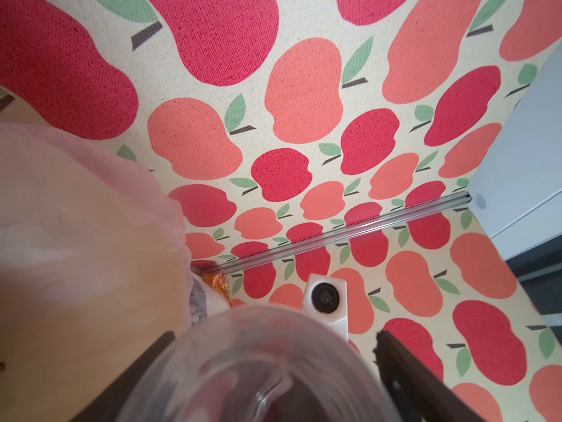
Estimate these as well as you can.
Comparing how far pixel (260, 260) and pixel (42, 174) are from the camera, the farther is pixel (260, 260).
The direct distance between pixel (469, 54) and pixel (52, 301) works out to 26.9 in.
The camera's distance to pixel (509, 74) comes out to 18.0 in.
The range from the camera to pixel (27, 186) is 5.7 in.
